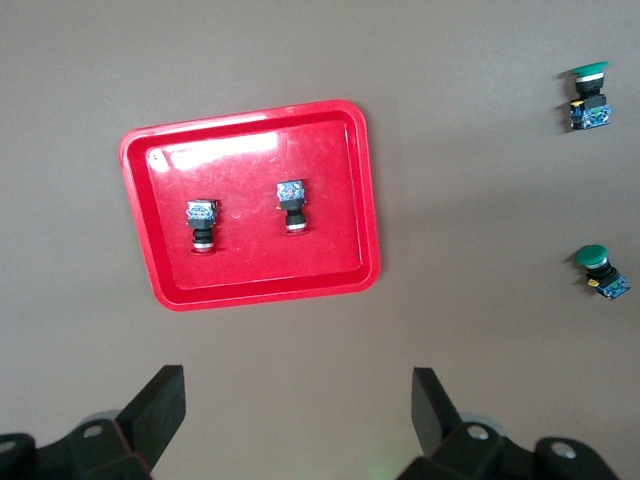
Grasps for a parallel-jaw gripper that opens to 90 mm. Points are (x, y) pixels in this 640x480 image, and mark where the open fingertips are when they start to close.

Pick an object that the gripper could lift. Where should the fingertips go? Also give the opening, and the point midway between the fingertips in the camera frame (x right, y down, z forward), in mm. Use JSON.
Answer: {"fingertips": [[558, 106], [602, 91]], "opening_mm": 58, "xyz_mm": [339, -192, 507]}

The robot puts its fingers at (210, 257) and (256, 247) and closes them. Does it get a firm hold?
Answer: No

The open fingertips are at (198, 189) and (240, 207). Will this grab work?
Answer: No

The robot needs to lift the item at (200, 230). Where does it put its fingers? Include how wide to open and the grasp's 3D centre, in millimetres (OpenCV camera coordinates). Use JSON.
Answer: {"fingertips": [[183, 228], [231, 220]], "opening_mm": 72, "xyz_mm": [-167, -28, 558]}

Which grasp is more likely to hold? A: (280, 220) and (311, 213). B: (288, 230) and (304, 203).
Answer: A

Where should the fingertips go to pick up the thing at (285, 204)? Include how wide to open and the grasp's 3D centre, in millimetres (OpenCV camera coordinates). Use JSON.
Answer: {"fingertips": [[275, 208], [313, 203]], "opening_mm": 54, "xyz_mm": [-41, -54, 549]}

